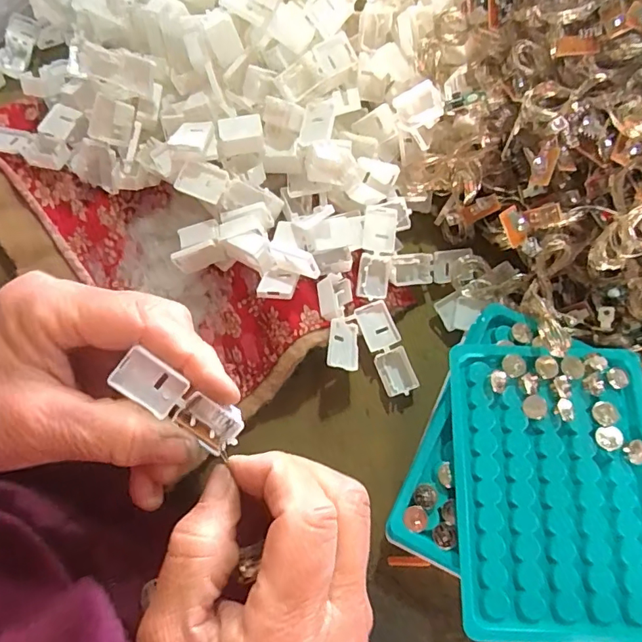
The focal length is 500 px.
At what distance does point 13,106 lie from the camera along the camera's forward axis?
0.344 m

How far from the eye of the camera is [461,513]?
0.768 feet

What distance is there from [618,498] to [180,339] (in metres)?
0.214

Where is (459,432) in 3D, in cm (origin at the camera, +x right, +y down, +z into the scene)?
(6.9, 5.5, 24.7)

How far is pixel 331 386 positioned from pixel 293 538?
0.433 ft

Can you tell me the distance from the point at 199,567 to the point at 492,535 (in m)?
0.133

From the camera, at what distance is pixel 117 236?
30.9cm

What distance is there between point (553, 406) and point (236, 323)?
17.4cm

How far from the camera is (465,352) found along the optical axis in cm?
25.5

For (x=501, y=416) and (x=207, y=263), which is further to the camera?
(x=207, y=263)

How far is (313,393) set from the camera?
0.292 meters

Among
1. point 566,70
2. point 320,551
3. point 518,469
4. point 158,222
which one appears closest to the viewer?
point 320,551

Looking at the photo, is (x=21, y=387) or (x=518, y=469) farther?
(x=518, y=469)

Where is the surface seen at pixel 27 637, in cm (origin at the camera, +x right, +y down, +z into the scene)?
(-11.8, 12.7, 19.9)

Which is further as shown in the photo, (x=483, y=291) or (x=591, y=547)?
(x=483, y=291)

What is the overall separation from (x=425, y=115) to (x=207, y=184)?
0.130m

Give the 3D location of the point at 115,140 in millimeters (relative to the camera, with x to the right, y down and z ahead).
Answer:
(-125, -109, 300)

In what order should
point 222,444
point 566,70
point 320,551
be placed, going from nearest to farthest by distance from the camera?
point 320,551
point 222,444
point 566,70

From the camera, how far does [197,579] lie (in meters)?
0.177

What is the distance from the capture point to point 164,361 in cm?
19.7

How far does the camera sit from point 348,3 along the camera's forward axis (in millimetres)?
299

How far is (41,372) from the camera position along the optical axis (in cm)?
19.0
